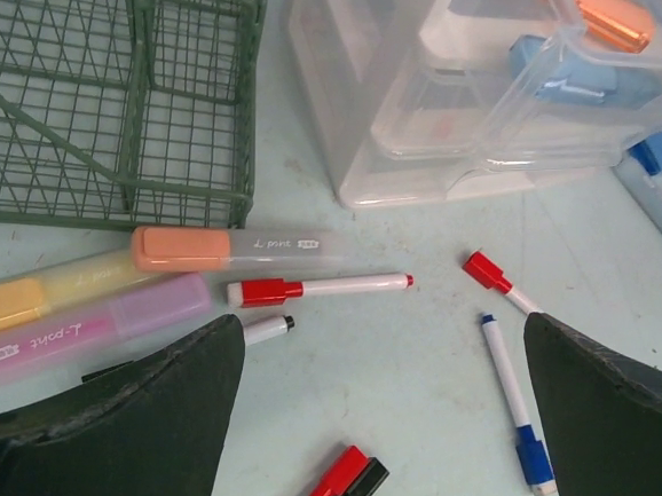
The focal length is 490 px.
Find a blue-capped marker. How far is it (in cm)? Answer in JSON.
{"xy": [534, 458], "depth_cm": 28.9}
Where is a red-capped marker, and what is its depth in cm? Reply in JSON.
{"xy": [257, 292], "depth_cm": 26.9}
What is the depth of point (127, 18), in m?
0.307
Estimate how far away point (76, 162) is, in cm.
27.2
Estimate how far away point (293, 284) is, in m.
0.279
